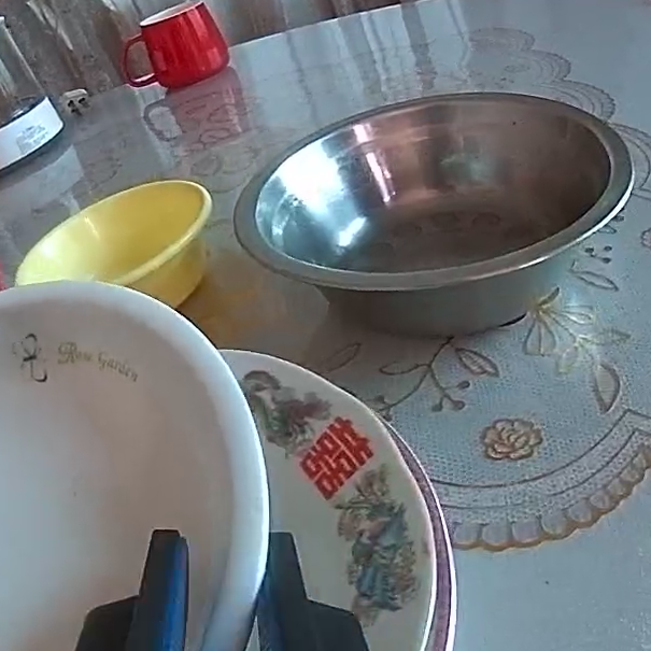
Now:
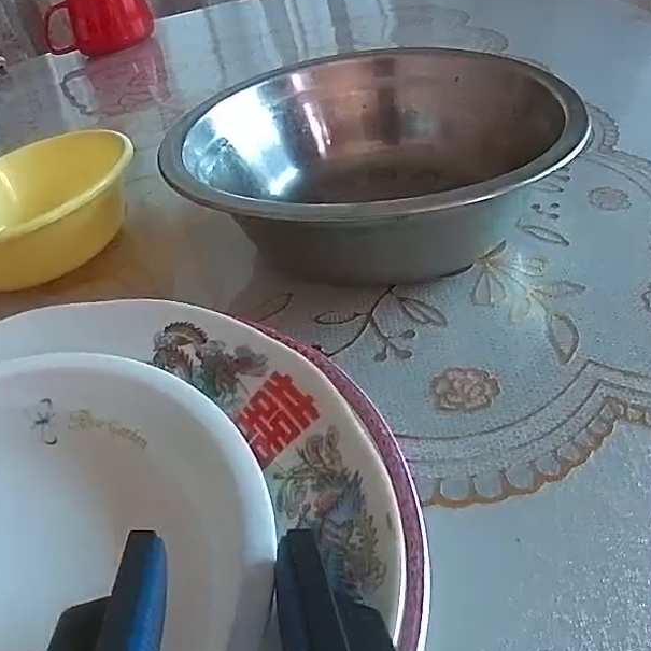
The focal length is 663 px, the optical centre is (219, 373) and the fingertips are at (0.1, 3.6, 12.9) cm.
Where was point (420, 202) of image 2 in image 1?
[470, 270]
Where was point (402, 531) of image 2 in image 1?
[435, 556]
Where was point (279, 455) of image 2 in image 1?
[340, 489]
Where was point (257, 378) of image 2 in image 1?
[323, 421]
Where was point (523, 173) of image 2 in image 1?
[570, 234]
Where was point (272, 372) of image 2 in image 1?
[336, 416]
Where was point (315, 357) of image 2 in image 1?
[377, 408]
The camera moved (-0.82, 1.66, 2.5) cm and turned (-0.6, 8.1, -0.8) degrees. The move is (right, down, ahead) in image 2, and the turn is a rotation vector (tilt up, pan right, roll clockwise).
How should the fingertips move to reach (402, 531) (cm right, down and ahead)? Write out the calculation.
Match in image 1: (435, 556)
Lens distortion: too large to triangulate
Estimated depth: about 12.3 cm
Right of the camera: about 3.6 cm
Down from the camera: about 3.1 cm
Offset = (right, down, depth) - fingertips = (3.6, 3.1, 12.3) - (0.1, 3.6, 12.9) = (3.5, -0.5, -0.6) cm
Between the fingers? maybe
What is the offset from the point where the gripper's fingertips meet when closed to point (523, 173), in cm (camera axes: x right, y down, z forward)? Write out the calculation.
Match in image 1: (570, 234)
Lens distortion: too large to triangulate
Estimated depth: about 18.7 cm
Right of the camera: about 9.6 cm
Down from the camera: about -6.3 cm
Offset = (right, down, depth) - fingertips = (9.6, -6.3, 18.7) - (0.1, 3.6, 12.9) = (9.5, -9.9, 5.8) cm
Between the fingers? no
